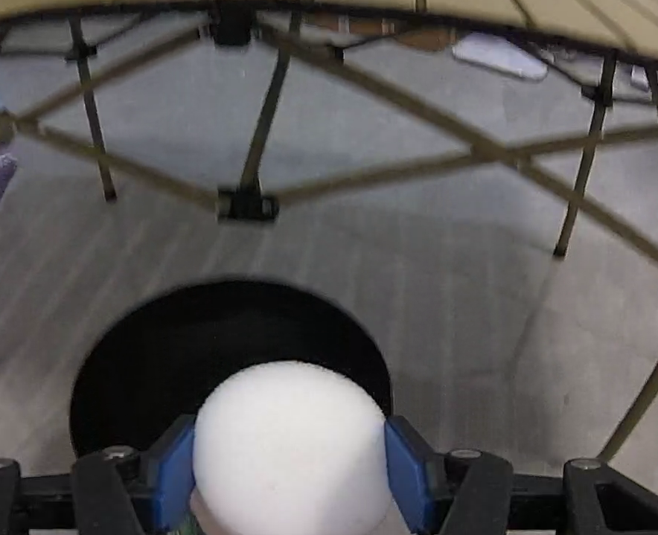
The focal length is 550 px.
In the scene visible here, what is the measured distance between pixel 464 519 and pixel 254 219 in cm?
38.9

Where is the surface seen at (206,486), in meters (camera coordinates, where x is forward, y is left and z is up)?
(0.122, 0.029, -0.052)

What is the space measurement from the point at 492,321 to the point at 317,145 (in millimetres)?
574

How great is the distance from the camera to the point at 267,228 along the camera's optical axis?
3.082ft

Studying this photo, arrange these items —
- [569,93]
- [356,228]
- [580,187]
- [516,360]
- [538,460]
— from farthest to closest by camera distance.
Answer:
1. [569,93]
2. [356,228]
3. [580,187]
4. [516,360]
5. [538,460]

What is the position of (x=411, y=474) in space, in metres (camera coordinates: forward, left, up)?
(0.108, -0.017, -0.042)

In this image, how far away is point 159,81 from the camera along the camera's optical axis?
1.470 m

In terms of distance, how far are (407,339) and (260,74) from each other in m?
1.023

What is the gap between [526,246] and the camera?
3.056 feet

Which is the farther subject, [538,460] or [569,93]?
[569,93]

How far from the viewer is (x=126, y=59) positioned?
1.253 feet

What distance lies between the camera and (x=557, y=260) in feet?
2.975

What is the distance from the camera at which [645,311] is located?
0.819 meters

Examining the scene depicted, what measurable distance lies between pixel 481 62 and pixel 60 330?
143.6 centimetres

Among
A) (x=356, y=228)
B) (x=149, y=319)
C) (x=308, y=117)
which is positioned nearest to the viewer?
(x=149, y=319)

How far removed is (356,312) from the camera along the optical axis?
795 millimetres

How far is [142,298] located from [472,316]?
0.494 metres

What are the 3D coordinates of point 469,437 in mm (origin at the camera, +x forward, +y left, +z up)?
(641, -174, -206)

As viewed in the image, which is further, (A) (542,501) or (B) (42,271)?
(B) (42,271)

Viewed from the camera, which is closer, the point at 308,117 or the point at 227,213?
the point at 227,213

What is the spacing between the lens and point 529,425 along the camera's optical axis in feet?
2.140

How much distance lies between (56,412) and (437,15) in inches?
25.16

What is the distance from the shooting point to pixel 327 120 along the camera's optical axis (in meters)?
1.261
